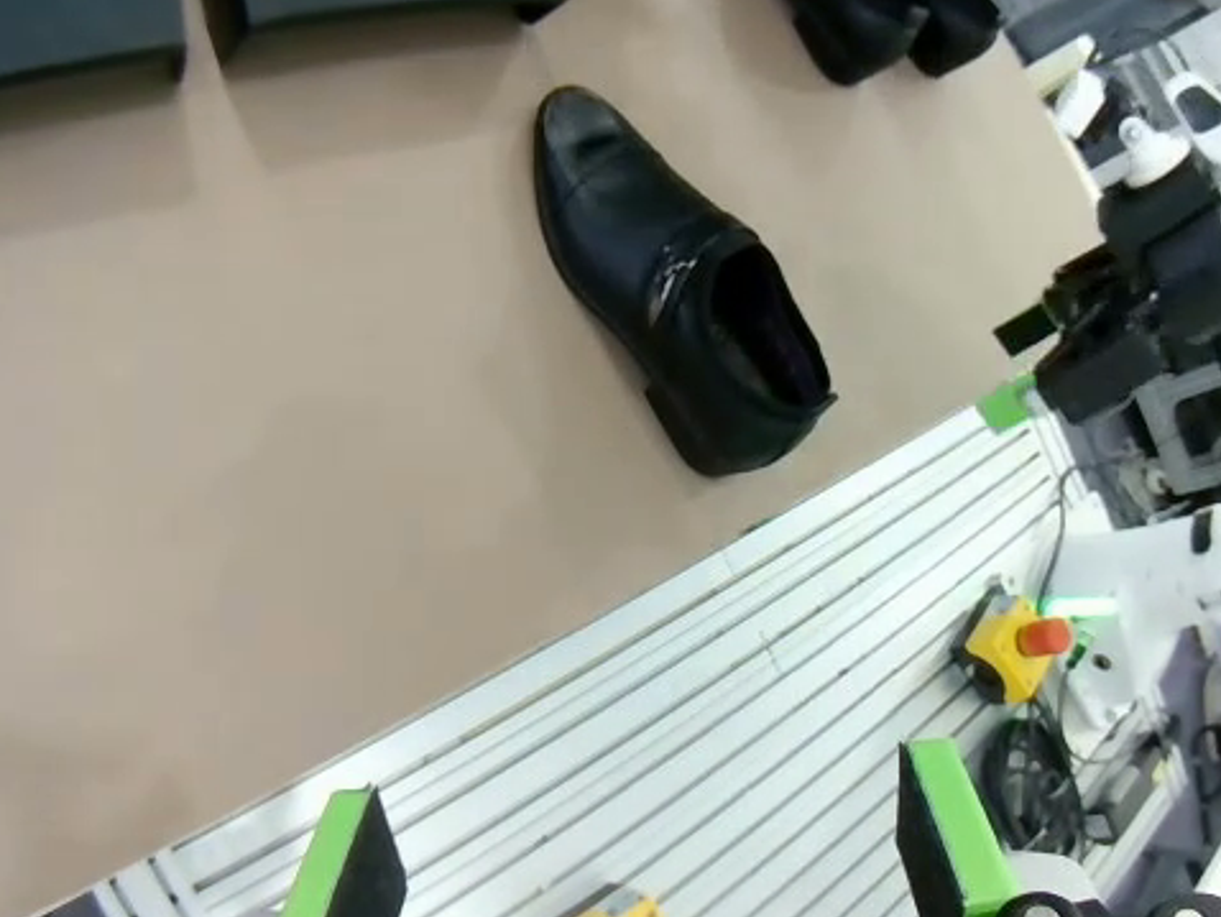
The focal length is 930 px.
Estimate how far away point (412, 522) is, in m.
0.48
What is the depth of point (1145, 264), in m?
0.40
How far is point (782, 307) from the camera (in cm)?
53.3
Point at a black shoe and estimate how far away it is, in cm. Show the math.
Position in the image: (688, 289)
Opposite edges: (600, 319), (740, 225)
Span in pixels = √((740 − 600)² + (319 − 225)²) = 169 px
Physical span ≈ 10.0 cm
Distance = focal length × physical span ÷ span in pixels = 930 × 10.0 ÷ 169 = 55.0 cm
